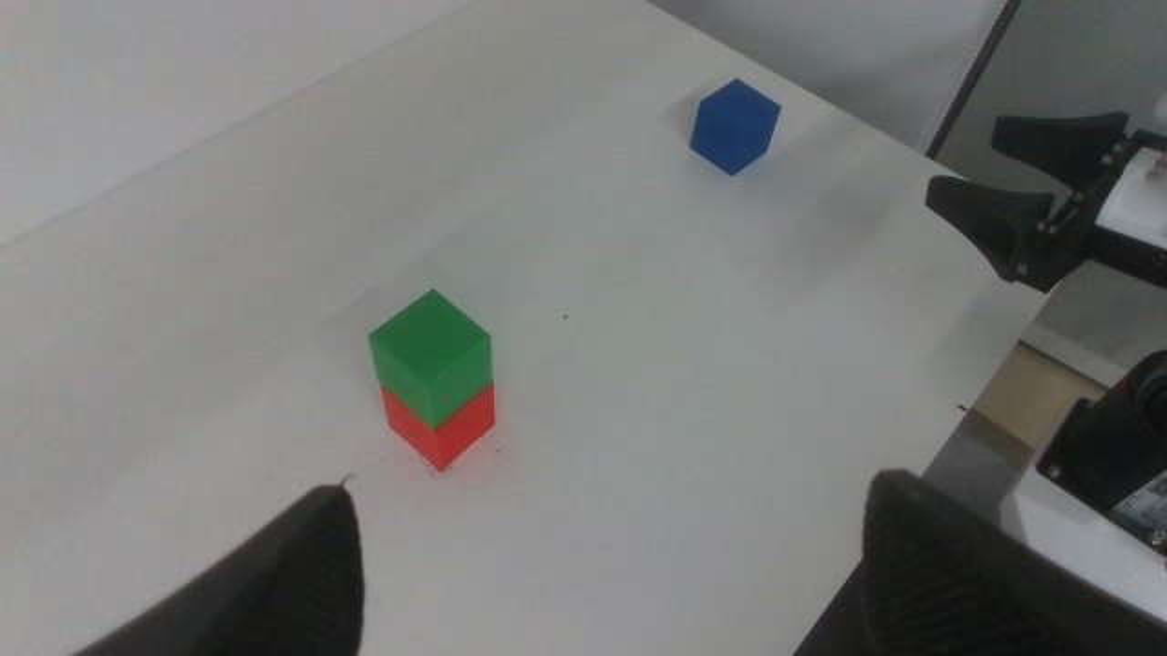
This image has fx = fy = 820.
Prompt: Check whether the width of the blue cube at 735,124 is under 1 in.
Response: no

